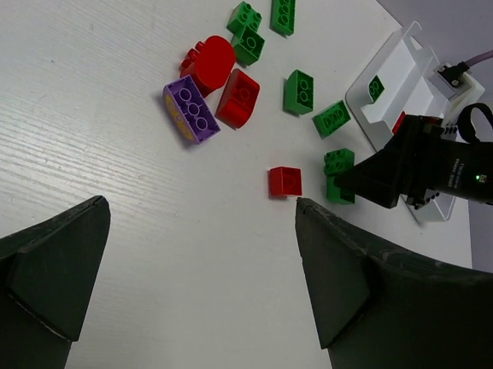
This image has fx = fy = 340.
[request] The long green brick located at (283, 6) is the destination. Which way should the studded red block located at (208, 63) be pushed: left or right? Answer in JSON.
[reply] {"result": "right"}
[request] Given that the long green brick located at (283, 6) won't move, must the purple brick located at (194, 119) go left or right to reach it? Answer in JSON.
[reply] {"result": "right"}
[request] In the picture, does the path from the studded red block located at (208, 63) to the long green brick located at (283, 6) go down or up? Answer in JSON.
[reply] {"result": "up"}
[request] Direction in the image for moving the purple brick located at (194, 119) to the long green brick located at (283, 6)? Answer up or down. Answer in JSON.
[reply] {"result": "up"}
